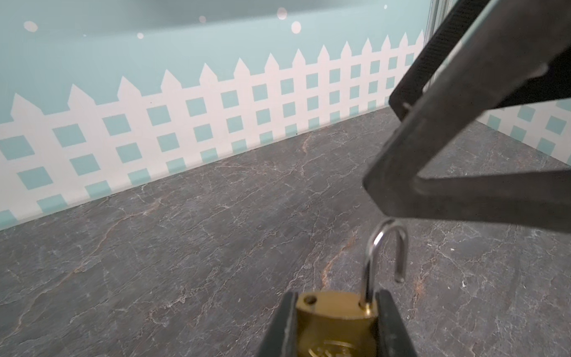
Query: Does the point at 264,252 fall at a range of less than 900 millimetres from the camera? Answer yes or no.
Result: yes
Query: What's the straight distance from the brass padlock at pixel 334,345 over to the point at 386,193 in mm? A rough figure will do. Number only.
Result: 40
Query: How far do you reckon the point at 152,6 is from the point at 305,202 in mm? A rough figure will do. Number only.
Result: 358
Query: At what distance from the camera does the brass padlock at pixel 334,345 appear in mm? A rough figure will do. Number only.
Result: 76
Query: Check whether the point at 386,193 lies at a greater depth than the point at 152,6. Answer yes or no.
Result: no
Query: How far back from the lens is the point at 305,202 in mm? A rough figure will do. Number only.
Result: 449
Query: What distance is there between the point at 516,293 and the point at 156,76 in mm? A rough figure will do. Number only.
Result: 585
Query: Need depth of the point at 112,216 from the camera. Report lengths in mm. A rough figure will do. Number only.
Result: 469
